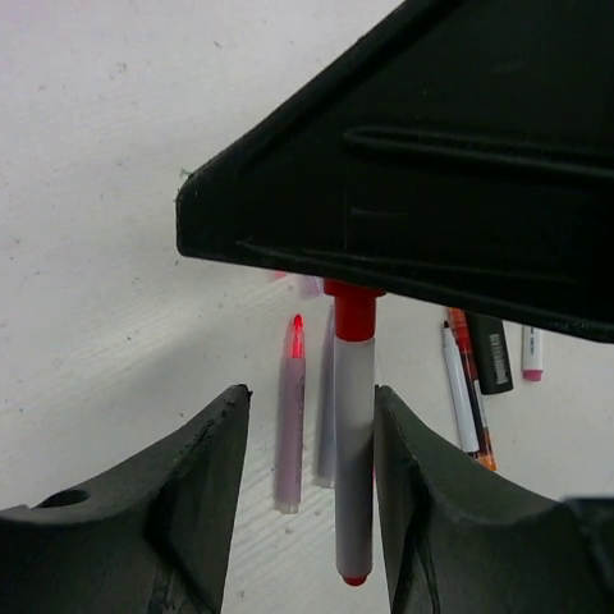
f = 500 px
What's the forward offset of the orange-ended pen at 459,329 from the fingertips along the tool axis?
12.7 cm.
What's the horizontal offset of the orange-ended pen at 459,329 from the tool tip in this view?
Right by 8.4 cm.
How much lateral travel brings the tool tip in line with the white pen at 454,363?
Right by 7.9 cm.
